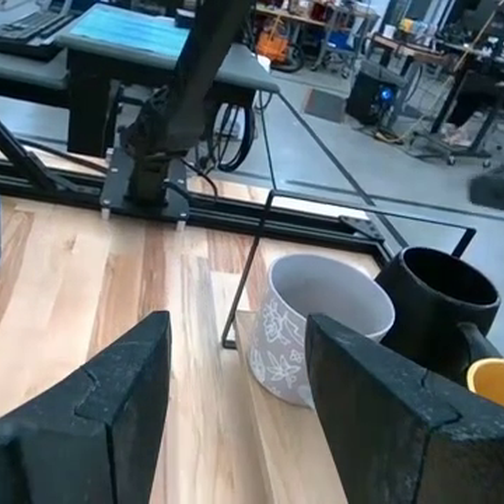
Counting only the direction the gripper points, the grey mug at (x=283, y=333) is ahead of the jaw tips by 203 millimetres.
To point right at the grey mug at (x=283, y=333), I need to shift 53 millimetres right and 120 millimetres down.
